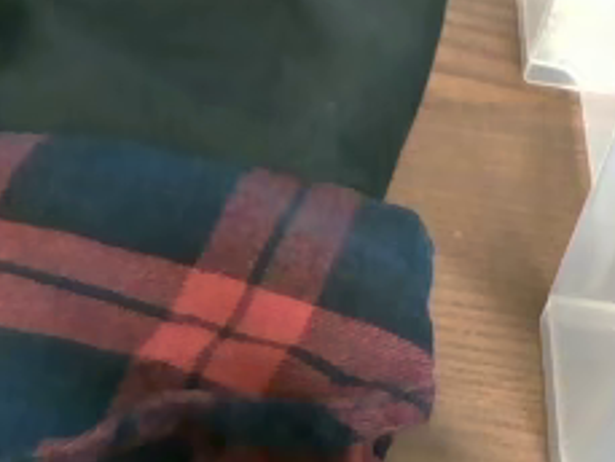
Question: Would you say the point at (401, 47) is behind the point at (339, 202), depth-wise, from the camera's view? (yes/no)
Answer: yes

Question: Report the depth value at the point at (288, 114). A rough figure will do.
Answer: ~0.25 meters

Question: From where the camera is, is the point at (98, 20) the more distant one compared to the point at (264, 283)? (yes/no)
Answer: yes

